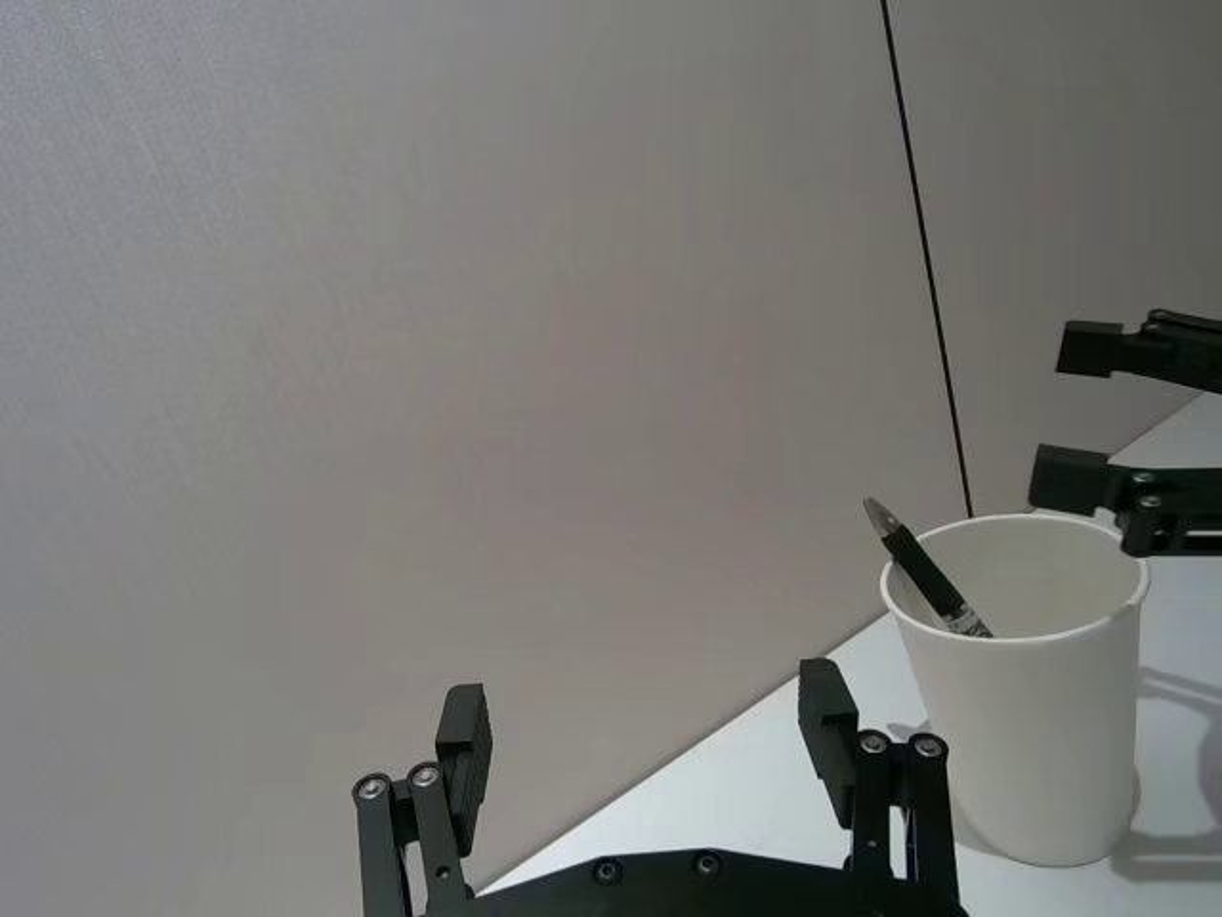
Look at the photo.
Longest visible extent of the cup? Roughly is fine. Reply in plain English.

Somewhere around 135 mm.

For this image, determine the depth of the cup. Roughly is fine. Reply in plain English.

252 mm.

